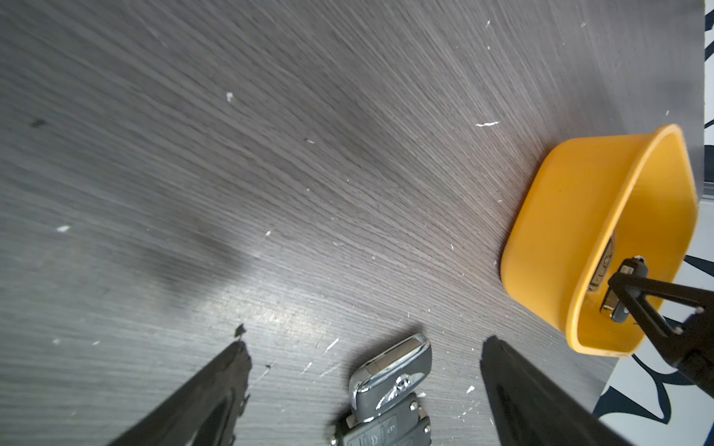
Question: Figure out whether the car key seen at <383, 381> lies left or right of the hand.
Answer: Right

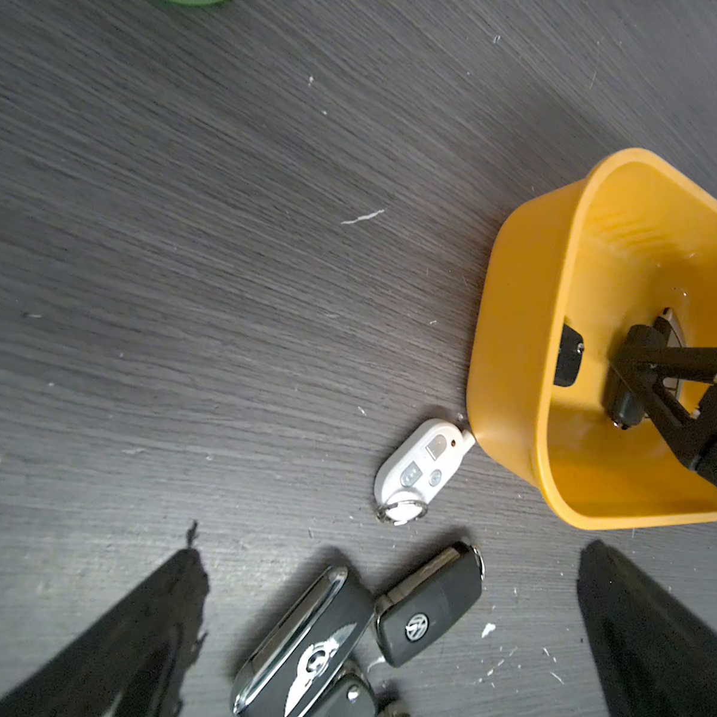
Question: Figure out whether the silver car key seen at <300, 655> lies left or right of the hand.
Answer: Left

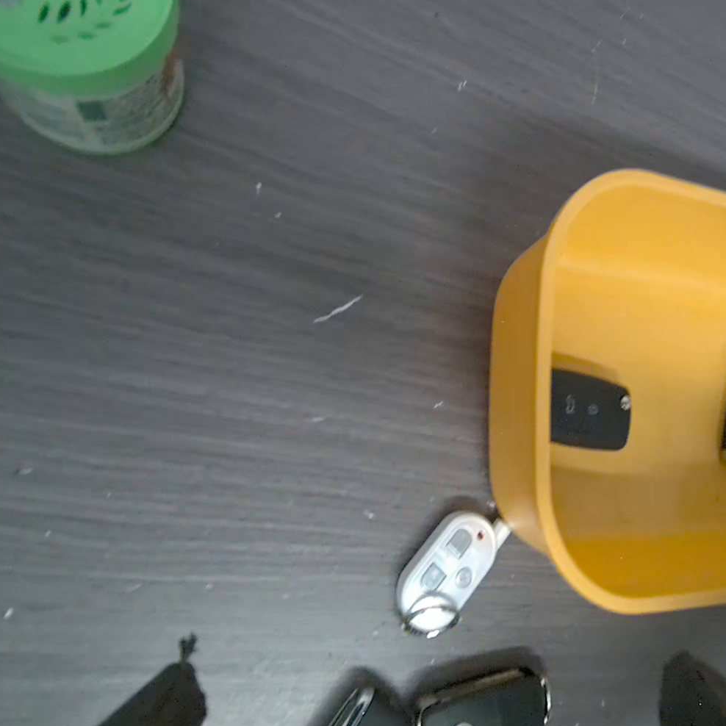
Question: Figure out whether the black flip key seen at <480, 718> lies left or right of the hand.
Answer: Right

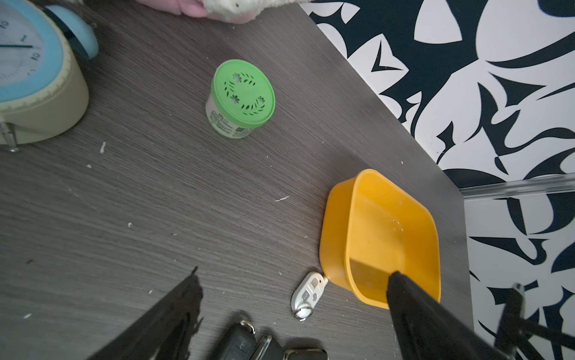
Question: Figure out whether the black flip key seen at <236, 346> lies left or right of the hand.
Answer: Left

